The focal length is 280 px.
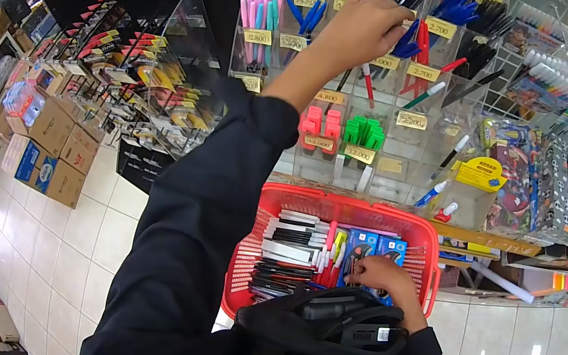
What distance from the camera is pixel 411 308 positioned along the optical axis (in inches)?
16.27

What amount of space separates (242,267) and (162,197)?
0.401 m

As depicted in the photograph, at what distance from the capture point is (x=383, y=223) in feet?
2.046

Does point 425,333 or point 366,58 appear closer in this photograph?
point 366,58

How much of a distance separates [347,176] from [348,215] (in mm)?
123

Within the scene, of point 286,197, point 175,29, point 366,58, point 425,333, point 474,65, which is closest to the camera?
point 366,58

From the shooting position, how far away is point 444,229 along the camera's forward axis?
0.504 metres

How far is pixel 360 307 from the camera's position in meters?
0.362

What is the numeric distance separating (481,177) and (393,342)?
346 millimetres

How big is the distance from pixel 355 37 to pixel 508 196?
0.444 m

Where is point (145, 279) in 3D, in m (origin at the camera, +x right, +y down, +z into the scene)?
(-0.123, 0.086, 0.211)

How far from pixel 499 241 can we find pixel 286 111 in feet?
1.766

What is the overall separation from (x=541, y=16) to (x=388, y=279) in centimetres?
58.1

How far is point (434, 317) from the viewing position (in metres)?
1.235

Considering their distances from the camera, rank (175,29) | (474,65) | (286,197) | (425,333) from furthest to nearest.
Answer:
(286,197), (175,29), (425,333), (474,65)

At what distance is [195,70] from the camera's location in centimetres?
53.7

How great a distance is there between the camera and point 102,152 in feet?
5.787

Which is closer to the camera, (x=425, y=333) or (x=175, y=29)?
(x=425, y=333)

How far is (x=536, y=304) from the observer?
1.036 metres

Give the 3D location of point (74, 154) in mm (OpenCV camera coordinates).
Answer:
(-1501, -153, 1576)

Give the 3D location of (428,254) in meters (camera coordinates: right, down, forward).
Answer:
(0.274, 0.150, 0.475)

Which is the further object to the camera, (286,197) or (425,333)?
(286,197)

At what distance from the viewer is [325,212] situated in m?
0.667
